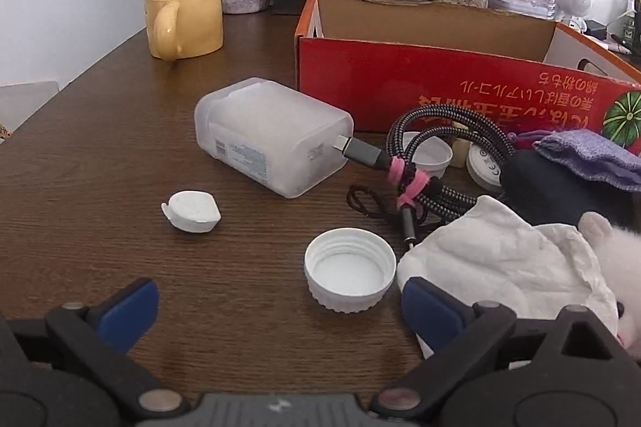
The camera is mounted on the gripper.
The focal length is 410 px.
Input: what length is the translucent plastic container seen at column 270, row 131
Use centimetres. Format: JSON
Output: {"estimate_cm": 10.0}
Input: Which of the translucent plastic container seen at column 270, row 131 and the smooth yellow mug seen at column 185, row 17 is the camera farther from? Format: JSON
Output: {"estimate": "smooth yellow mug"}
